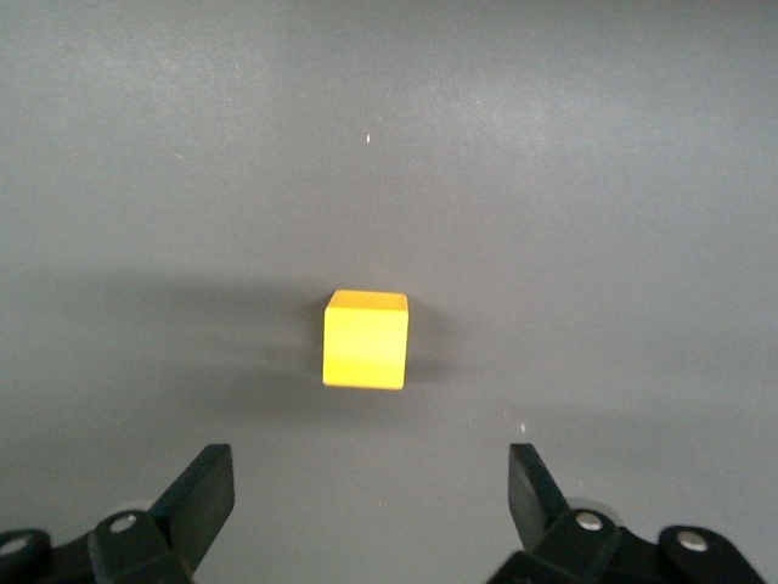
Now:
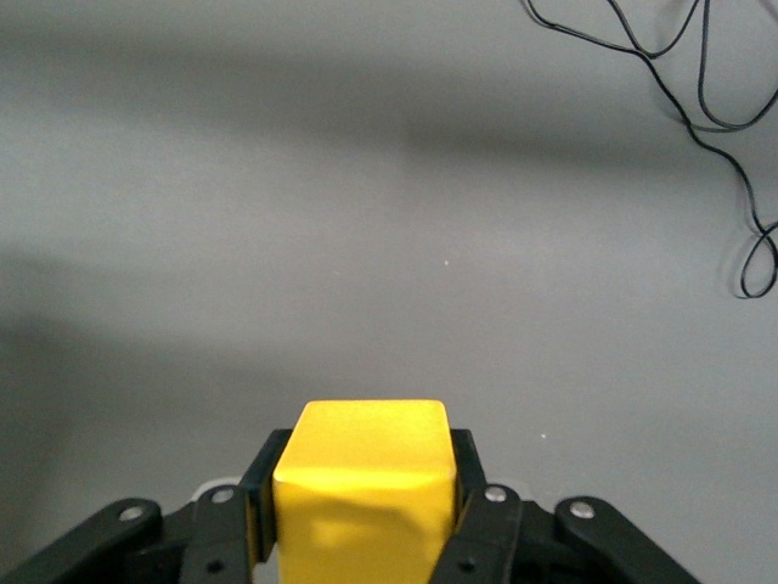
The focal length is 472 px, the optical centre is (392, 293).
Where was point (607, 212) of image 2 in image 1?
[647, 51]
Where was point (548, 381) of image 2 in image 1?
[534, 341]
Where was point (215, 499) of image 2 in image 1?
on the gripper
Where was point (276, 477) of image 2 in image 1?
moved
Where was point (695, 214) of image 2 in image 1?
out of view
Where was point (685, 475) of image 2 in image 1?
[730, 479]
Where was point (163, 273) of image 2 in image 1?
out of view
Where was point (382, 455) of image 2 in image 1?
moved
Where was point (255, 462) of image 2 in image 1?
on the gripper
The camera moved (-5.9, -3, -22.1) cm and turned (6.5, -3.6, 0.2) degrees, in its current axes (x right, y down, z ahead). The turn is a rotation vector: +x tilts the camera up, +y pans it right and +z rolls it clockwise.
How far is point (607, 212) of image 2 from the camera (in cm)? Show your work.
Same point in image 1: (647, 51)
Lens distortion: small
Corrected for the turn = (647, 51) rotated by (-6.5, 3.6, -0.2) degrees = (672, 107)
Shift in y = 107 - 212 = -105 px
Pixels from centre = 107 - 293 = -186 px
Depth = (focal length * move down - pixels from centre * move ahead) / shift = (472 * (-3) - (-186) * (-22.1)) / (-105) = (-1416 - 4110.6) / (-105) = -5526.6 / (-105) = 52.6 cm
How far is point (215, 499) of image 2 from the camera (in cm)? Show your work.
Same point in image 1: it moves with the camera, so can't triangulate
Depth ~ 11.4 cm
